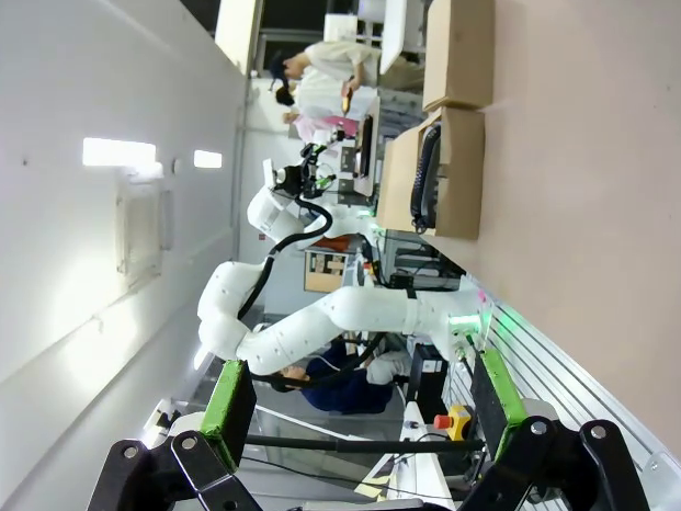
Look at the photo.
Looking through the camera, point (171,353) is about 368.1 centimeters away.
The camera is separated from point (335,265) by 353.6 centimeters.
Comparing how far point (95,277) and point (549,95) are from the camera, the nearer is point (549,95).
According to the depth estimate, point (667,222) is 26.4 centimeters from the camera.
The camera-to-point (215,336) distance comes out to 93.8 centimeters.
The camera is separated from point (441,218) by 70.7 centimeters.
